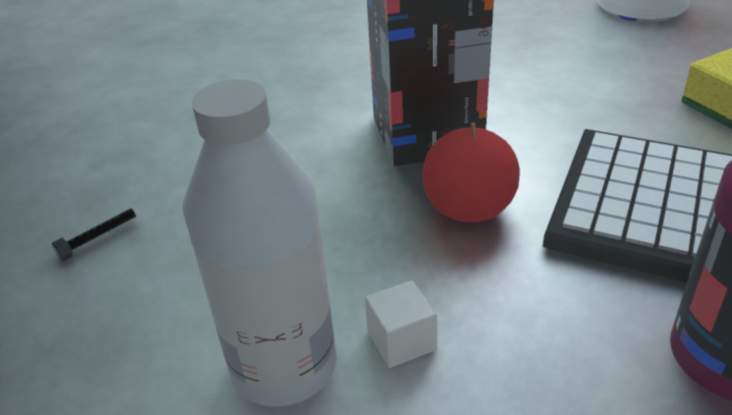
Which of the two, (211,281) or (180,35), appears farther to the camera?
(180,35)

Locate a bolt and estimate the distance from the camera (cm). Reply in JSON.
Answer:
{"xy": [90, 234], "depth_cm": 46.8}

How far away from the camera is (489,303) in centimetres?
41.0

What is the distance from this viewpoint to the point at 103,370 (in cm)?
38.8

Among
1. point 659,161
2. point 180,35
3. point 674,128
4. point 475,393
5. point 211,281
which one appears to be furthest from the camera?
point 180,35

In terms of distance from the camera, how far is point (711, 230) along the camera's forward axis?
1.057 ft

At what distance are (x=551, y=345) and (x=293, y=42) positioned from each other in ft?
1.43

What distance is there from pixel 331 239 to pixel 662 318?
20.7 cm

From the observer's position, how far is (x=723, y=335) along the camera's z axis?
0.33 metres

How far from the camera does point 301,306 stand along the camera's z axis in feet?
1.07

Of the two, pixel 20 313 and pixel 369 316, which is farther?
pixel 20 313

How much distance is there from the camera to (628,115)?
560 mm

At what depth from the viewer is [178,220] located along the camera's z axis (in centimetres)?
48.8

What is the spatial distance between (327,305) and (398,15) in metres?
0.20

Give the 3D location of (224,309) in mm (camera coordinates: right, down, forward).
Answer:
(-66, 47, 322)

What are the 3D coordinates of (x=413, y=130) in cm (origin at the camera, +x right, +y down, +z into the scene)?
(3.5, -5.6, 50.6)

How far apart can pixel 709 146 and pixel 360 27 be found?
0.36 m

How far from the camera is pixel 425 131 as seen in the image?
509mm

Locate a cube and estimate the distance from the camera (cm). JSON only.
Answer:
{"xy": [401, 323], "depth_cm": 36.3}
